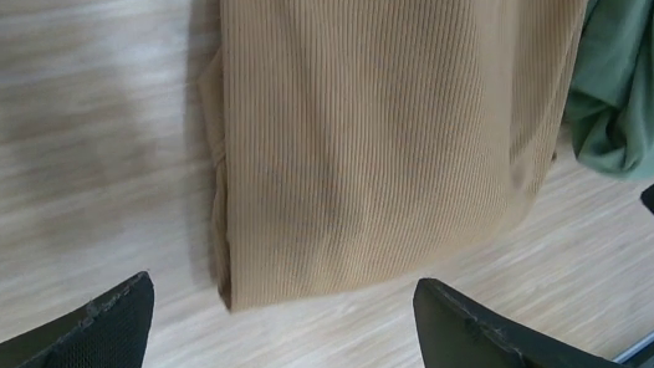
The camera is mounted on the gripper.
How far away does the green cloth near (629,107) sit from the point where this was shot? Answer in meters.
0.230 m

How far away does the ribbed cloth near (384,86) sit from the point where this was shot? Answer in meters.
0.158 m

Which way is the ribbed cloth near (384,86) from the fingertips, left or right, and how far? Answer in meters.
0.032 m right

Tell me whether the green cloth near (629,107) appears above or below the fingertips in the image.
above

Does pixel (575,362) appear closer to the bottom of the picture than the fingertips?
yes

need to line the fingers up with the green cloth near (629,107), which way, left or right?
right

